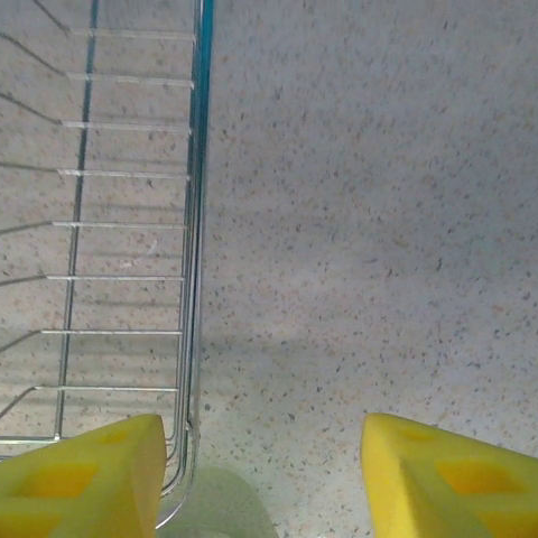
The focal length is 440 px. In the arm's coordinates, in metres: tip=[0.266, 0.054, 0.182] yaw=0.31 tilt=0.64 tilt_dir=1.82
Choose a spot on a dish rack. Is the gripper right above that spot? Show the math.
Dish rack: pixel (50, 126)
Going straight down, the gripper lands at: (248, 383)
Gap right in the picture ≈ -0.128 m
Gap up in the picture ≈ 0.164 m
Picture right, in the arm's axes = (cos(yaw), sin(yaw)) = (cos(0.31), sin(0.31)) = (0.952, 0.305)
Picture up, in the arm's axes = (-sin(yaw), cos(yaw)) = (-0.305, 0.952)
Move = gap right · picture right + gap up · picture up = -0.128 · (0.952, 0.305) + 0.164 · (-0.305, 0.952) = (-0.172, 0.117) m
New position = tip + move = (0.266, 0.054) + (-0.172, 0.117) = (0.094, 0.171) m
Length of the move = √((-0.172)² + 0.117²) = 0.208 m
Lined up (within 0.02 m)? 0.208 ≥ 0.02, so no
